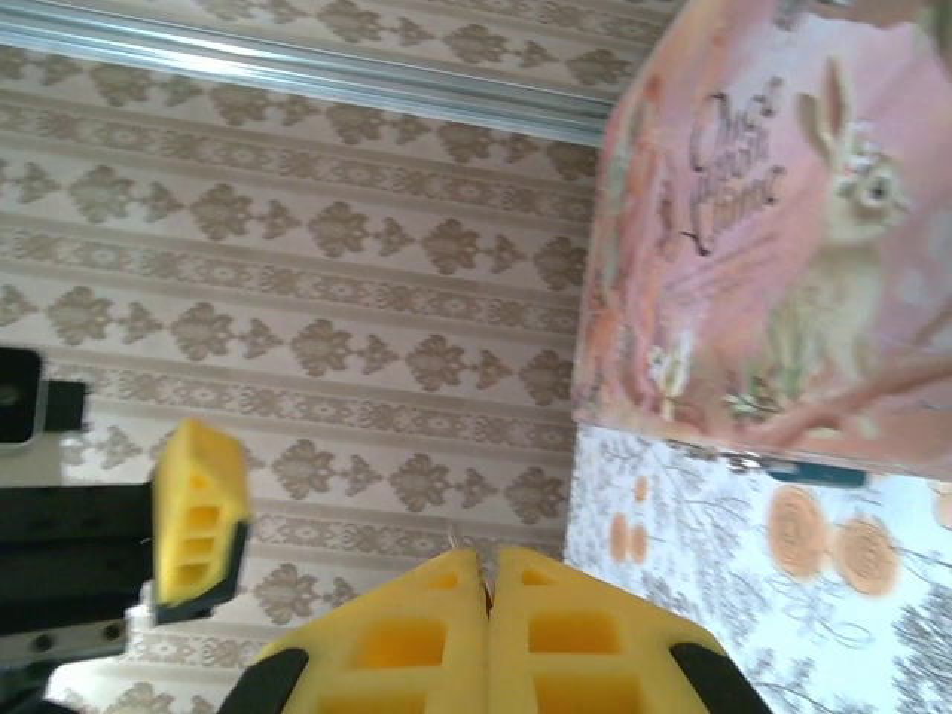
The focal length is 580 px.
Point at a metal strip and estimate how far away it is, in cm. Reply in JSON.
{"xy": [40, 26], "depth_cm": 64.6}
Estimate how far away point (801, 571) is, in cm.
25.1
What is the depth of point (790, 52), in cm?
16.0
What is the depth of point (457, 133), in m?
0.713
